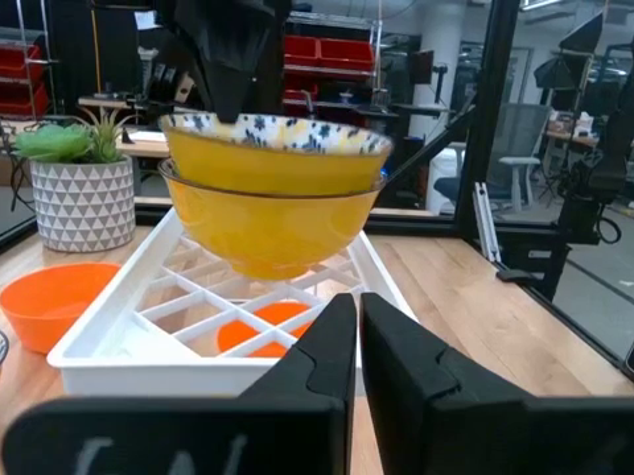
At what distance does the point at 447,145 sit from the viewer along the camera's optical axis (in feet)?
2.477

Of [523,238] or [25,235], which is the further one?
[523,238]

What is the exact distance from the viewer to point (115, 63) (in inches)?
186.23

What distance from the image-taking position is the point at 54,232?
60.3 centimetres

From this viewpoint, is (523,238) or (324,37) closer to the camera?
(523,238)

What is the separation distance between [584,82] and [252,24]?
4141 mm

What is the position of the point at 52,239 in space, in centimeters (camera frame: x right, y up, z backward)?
(-37.8, -0.3, -60.9)

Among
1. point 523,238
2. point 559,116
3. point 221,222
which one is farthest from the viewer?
point 559,116

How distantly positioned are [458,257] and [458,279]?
94 mm

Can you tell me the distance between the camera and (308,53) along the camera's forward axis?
456.9cm

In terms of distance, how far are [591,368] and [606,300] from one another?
2.584 meters

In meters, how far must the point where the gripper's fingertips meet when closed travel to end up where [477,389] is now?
0.050

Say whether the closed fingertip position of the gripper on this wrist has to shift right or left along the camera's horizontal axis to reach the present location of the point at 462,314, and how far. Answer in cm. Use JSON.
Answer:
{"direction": "right", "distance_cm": 16.7}

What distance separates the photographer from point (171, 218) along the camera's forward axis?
303mm

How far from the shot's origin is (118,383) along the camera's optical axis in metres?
0.149

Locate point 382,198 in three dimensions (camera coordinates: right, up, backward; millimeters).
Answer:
(122, 73, -801)

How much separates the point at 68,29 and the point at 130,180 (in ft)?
16.691

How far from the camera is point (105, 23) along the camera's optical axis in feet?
15.099

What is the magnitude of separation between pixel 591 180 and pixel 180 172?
0.813 m

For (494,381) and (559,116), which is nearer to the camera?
(494,381)

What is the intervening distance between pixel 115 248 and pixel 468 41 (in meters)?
4.527

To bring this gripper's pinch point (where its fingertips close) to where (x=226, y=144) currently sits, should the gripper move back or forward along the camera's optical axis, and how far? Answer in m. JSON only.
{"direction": "forward", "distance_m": 0.068}

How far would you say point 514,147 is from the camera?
2831mm

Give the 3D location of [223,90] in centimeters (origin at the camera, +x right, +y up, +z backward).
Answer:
(-5.8, 9.2, -26.7)

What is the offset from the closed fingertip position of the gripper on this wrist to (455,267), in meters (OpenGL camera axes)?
(0.205, -0.026, -0.557)

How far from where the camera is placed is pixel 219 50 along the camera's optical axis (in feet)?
0.892

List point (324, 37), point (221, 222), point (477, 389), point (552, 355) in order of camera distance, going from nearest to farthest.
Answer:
point (477, 389) → point (221, 222) → point (552, 355) → point (324, 37)
